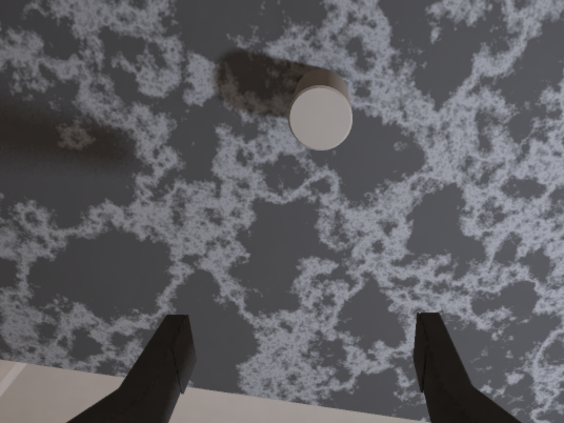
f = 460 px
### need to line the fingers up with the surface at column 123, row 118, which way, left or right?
Left

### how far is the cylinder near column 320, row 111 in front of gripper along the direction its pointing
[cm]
9.4 cm

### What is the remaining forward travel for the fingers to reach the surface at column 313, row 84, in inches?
3.9 in

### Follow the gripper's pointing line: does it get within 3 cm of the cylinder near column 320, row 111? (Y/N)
N

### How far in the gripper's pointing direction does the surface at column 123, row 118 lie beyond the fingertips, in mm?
143 mm

